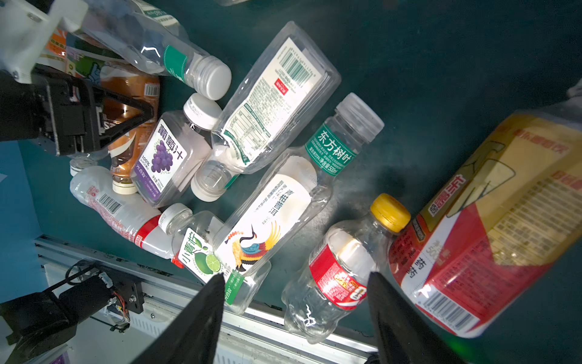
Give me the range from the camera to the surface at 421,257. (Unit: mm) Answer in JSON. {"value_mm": 148}
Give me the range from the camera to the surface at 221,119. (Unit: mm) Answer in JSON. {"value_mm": 201}
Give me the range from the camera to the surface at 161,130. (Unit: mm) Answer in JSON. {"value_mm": 247}
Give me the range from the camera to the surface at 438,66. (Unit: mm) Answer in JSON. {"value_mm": 173}
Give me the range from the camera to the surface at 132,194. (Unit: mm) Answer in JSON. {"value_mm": 308}
